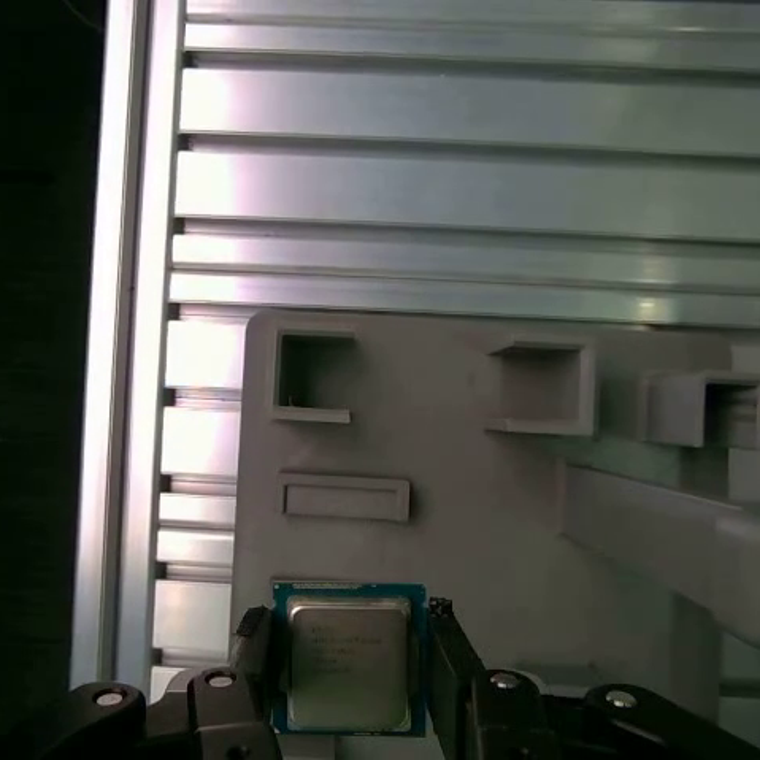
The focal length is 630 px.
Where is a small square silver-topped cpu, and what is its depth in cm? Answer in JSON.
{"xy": [349, 641], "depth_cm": 14.8}
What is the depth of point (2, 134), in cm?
116.9
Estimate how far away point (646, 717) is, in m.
0.098
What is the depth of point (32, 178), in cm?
116.1
